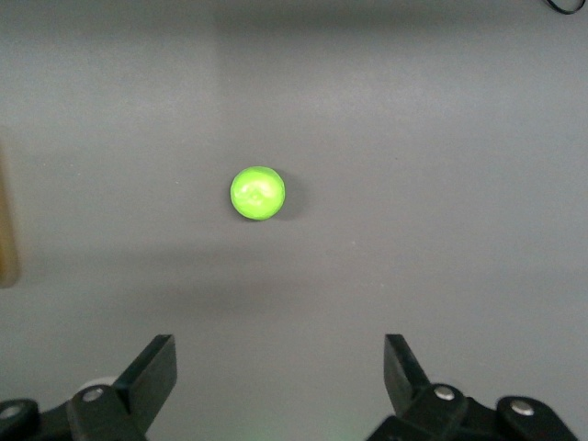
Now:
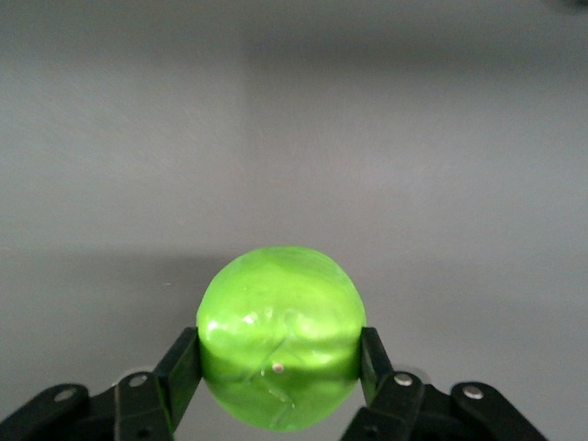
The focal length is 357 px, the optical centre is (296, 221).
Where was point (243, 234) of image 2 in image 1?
[221, 149]
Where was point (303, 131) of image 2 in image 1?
[255, 79]
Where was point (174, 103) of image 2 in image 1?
[171, 65]
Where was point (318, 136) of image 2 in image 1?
[264, 82]
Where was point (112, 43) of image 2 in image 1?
[129, 28]
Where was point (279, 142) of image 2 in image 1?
[240, 87]
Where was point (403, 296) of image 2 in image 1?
[326, 184]
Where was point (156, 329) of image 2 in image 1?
[172, 212]
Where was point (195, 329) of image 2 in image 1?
on the gripper
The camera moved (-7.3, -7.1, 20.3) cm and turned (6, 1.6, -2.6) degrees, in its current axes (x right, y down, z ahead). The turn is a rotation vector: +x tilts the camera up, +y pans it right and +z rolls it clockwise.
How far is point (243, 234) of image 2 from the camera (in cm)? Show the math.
In image 1: (221, 149)
Lens distortion: small
Corrected for the turn = (221, 149) rotated by (-6, -1.6, 2.6) degrees = (214, 183)
Shift in y = 183 − 234 = -51 px
Pixels from centre = 183 − 221 = -38 px
Depth = (focal length × move down − pixels from centre × move ahead) / shift = (357 × (-7.1) − (-38) × 20.3) / (-51) = (-2534.7 − (-771.4)) / (-51) = -1763.3 / (-51) = 34.6 cm
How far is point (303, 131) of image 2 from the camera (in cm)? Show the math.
In image 1: (255, 79)
Lens distortion: small
Corrected for the turn = (255, 79) rotated by (-6, -1.6, 2.6) degrees = (252, 118)
Shift in x = 252 − 303 = -51 px
Pixels from centre = 252 − 296 = -44 px
Depth = (focal length × move right − pixels from centre × move ahead) / shift = (357 × (-7.3) − (-44) × 20.3) / (-51) = (-2606.1 − (-893.2)) / (-51) = -1712.9 / (-51) = 33.6 cm
